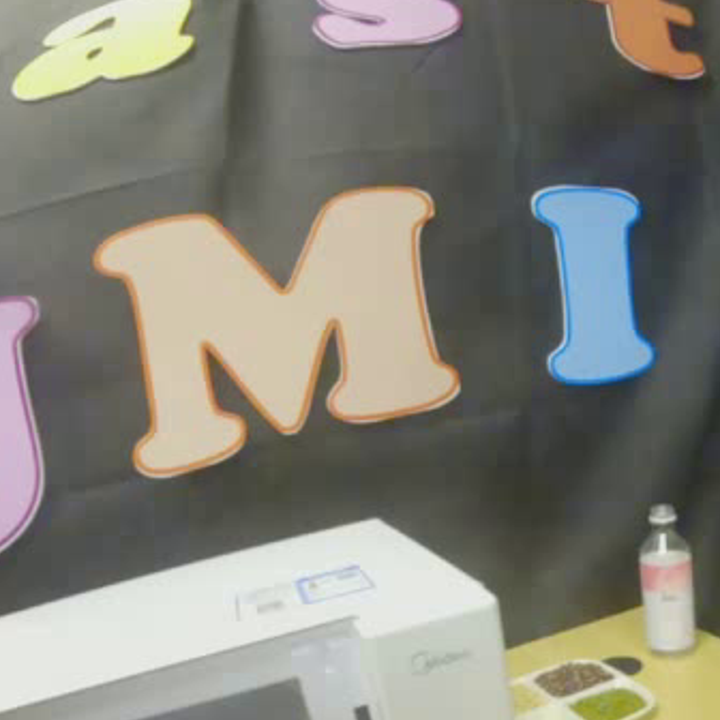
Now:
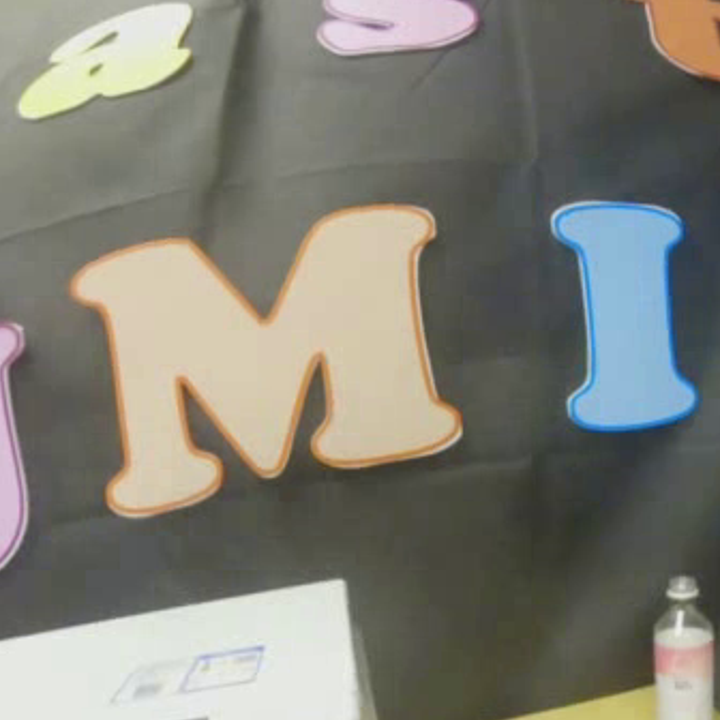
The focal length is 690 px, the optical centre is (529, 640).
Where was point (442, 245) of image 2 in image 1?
[439, 223]
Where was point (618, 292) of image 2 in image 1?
[587, 263]
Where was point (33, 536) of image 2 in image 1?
[48, 506]
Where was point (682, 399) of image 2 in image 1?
[643, 355]
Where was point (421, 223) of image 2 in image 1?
[420, 204]
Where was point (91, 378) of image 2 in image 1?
[109, 347]
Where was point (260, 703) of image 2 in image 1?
[391, 602]
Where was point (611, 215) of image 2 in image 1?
[581, 197]
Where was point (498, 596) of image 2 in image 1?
[493, 536]
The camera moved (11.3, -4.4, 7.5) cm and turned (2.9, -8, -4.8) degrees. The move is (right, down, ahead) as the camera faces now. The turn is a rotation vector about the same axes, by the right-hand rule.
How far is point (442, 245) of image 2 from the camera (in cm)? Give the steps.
In image 1: (439, 223)
Lens distortion: too large to triangulate
Depth by eye ~ 56.0 cm
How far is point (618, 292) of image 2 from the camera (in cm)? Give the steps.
In image 1: (587, 263)
Lens distortion: too large to triangulate
Depth by eye ~ 62.8 cm
